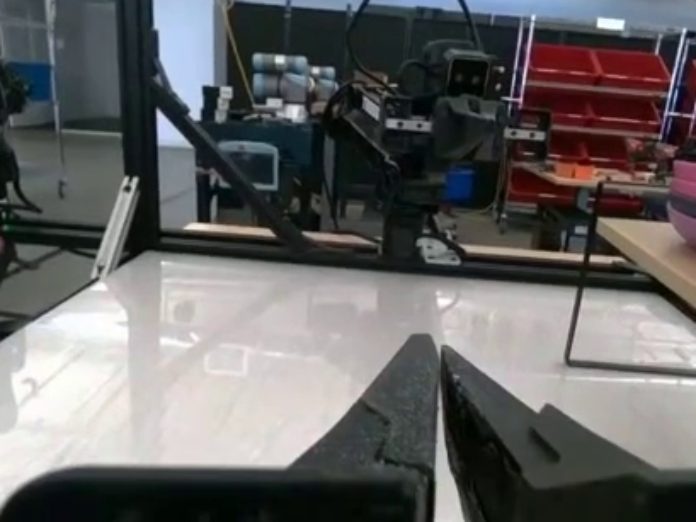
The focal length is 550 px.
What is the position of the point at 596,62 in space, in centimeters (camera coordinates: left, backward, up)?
(-168.4, -361.5, 134.8)

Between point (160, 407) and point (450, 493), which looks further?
point (160, 407)

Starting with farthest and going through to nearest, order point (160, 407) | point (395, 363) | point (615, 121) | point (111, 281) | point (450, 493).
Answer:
1. point (615, 121)
2. point (111, 281)
3. point (160, 407)
4. point (450, 493)
5. point (395, 363)

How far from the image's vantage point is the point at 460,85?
1.879ft

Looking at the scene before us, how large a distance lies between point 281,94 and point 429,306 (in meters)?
2.229

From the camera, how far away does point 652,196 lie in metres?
2.753

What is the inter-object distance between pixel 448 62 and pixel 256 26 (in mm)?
3805

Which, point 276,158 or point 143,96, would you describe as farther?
point 276,158

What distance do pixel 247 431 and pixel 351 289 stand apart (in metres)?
0.305

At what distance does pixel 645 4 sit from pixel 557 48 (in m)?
1.428

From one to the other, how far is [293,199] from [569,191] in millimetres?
1604

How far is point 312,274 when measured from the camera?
2.363 feet

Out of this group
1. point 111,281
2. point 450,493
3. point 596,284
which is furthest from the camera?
point 596,284

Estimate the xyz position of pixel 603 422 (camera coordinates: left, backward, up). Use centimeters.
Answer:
(-20.3, -42.5, -12.8)

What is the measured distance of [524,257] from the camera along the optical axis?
2.652 feet

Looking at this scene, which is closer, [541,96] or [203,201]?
[203,201]

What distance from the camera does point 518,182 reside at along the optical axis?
3.567 m

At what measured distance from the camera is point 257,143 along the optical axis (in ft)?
8.482

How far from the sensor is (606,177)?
2804 mm

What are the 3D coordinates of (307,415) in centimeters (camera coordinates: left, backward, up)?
(3.0, -41.4, -11.6)

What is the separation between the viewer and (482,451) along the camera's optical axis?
7.2 centimetres

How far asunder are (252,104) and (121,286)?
88.08 inches

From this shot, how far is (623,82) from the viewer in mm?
3609
